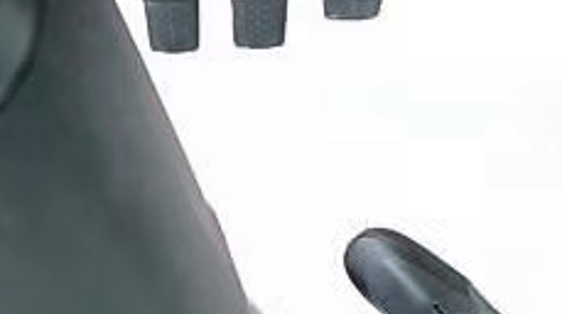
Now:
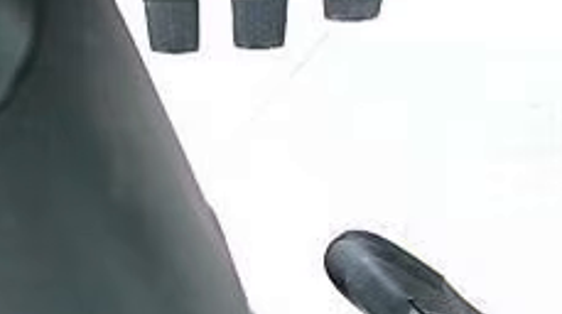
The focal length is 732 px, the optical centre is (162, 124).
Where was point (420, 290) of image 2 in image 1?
[446, 295]
